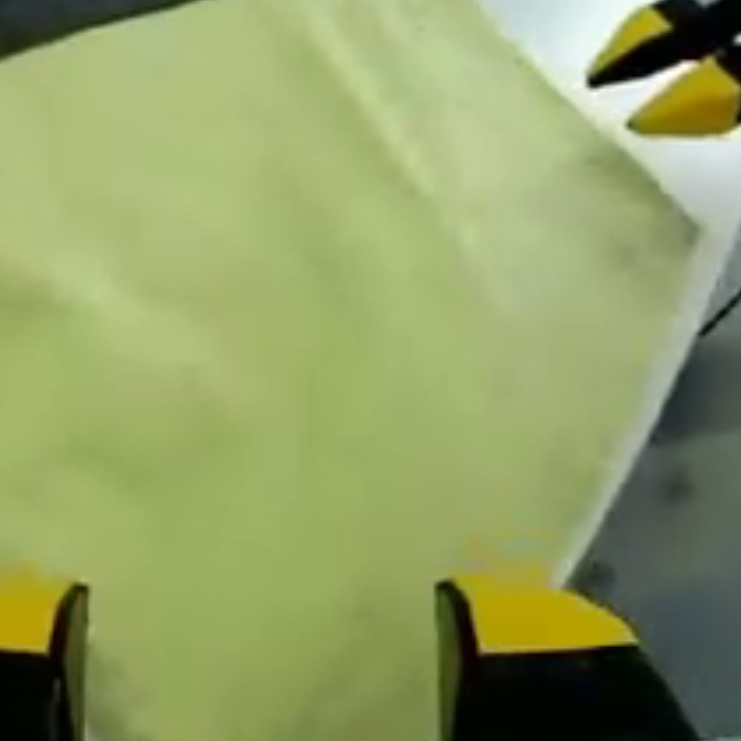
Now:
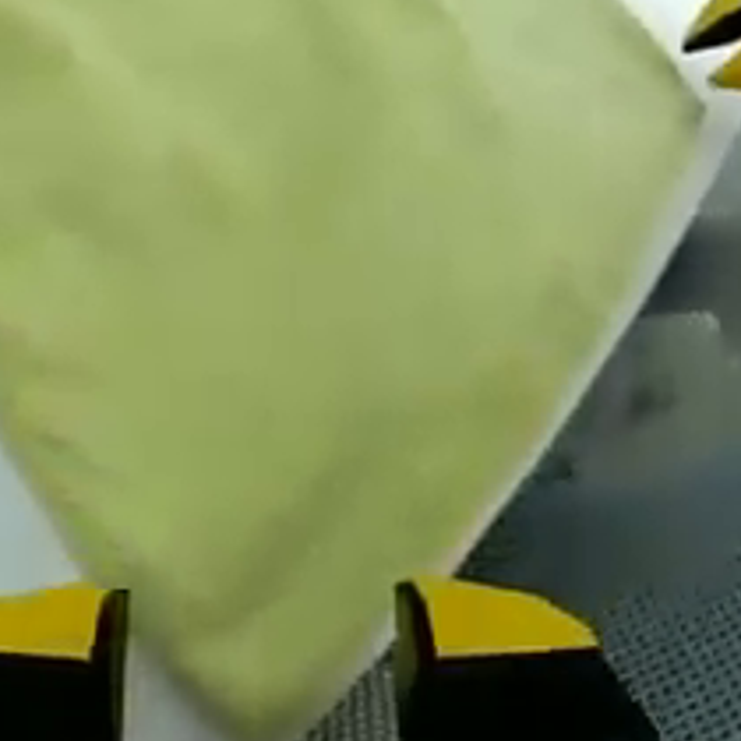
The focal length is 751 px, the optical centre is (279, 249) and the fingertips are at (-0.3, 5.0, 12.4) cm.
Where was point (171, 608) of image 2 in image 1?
out of view
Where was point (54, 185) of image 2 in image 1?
[67, 429]
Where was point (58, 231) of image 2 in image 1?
[72, 469]
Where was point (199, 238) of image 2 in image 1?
[207, 461]
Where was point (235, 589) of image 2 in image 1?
out of view
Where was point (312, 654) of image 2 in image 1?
out of view
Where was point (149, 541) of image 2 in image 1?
[174, 737]
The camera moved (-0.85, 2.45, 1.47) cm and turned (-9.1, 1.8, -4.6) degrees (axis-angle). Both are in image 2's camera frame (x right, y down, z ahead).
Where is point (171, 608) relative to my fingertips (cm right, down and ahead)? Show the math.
In image 1: out of view, so can't triangulate
Depth by eye ≈ 13.2 cm
Right of the camera ≈ -2.1 cm
Down from the camera ≈ 6.9 cm
From the fingertips = (right, down, depth) - fingertips = (-2.1, 6.9, 13.2) - (-0.3, 5.0, 12.4) = (-1.8, 1.9, 0.8) cm
Between the fingers? no
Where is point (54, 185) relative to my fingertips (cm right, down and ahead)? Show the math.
In image 1: (67, 429)
Lens distortion: too large to triangulate
Depth by eye ≈ 15.5 cm
Right of the camera ≈ -4.8 cm
Down from the camera ≈ -1.4 cm
From the fingertips = (right, down, depth) - fingertips = (-4.8, -1.4, 15.5) - (-0.3, 5.0, 12.4) = (-4.5, -6.4, 3.1) cm
Between the fingers? no
